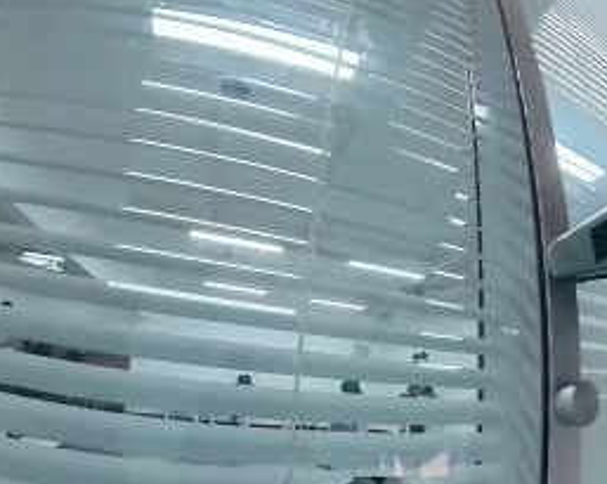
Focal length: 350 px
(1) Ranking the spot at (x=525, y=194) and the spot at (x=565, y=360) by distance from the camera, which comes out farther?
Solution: The spot at (x=525, y=194)
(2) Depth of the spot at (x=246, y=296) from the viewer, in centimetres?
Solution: Roughly 19.3 centimetres
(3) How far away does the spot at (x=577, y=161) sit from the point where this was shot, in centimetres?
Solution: Roughly 28.7 centimetres
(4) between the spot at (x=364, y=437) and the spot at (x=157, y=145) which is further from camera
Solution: The spot at (x=157, y=145)
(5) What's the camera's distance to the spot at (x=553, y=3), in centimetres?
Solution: Roughly 41.9 centimetres
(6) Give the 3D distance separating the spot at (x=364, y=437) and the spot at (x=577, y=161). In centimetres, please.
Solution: Roughly 32.4 centimetres
